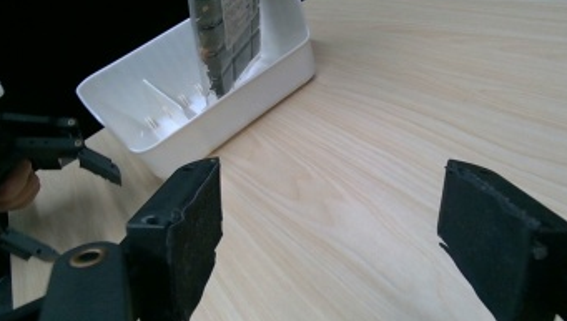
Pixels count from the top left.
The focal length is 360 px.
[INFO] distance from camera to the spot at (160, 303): 7.1 cm.
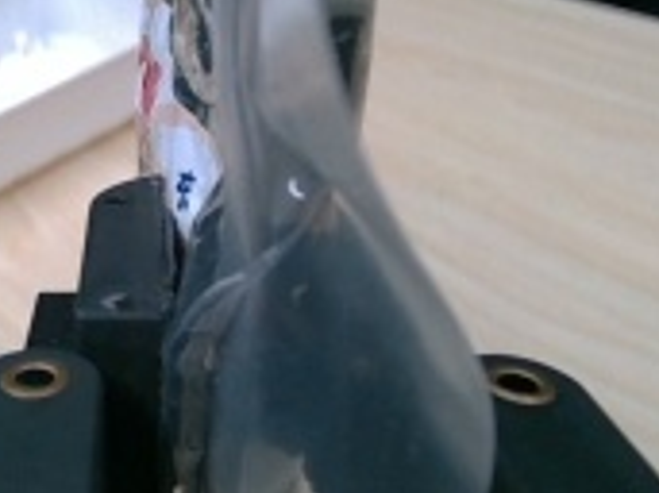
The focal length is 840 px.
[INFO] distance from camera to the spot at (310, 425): 6.8 cm.
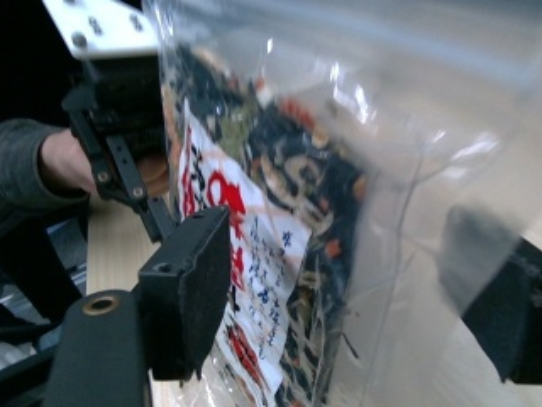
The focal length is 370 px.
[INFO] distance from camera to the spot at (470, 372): 20.0 cm.
